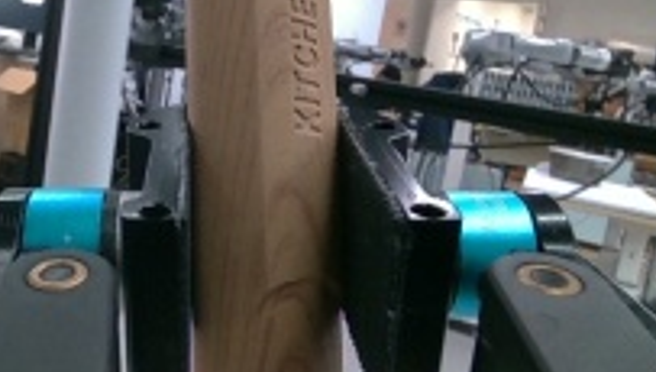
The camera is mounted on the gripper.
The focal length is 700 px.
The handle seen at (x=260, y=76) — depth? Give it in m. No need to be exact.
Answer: 0.08 metres
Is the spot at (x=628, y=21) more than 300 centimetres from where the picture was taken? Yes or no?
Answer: yes
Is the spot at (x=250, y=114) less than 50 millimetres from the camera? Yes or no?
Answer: no
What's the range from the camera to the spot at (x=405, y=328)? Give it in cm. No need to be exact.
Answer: 7 centimetres
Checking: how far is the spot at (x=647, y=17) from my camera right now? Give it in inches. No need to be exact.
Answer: 221 inches
